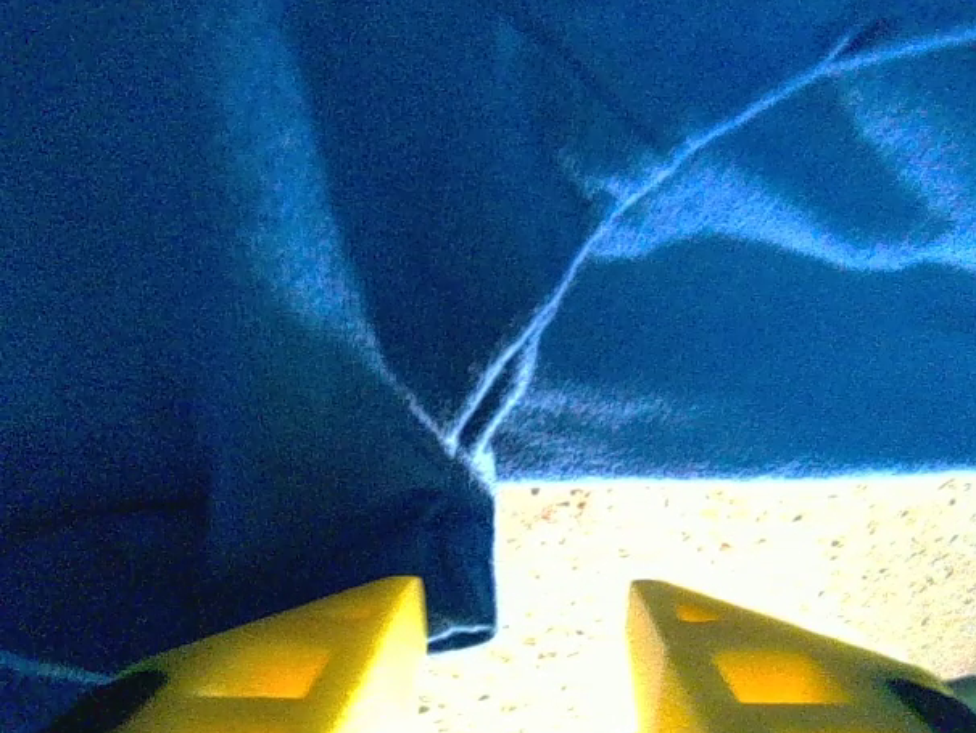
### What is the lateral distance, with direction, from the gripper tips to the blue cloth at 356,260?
Probably 2.2 cm left.

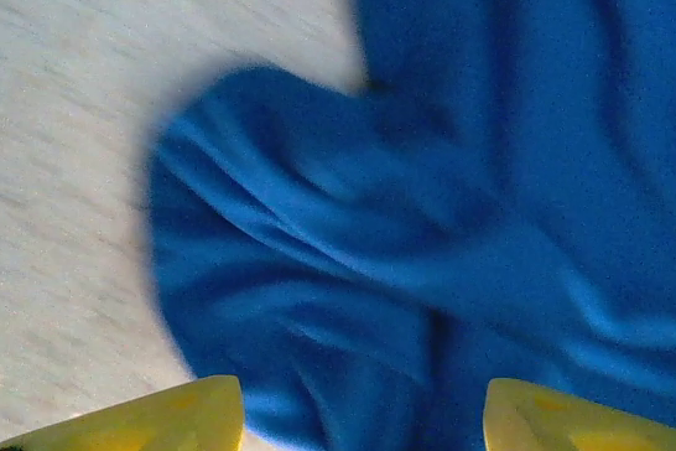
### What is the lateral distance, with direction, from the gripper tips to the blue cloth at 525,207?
Probably 7.0 cm right.

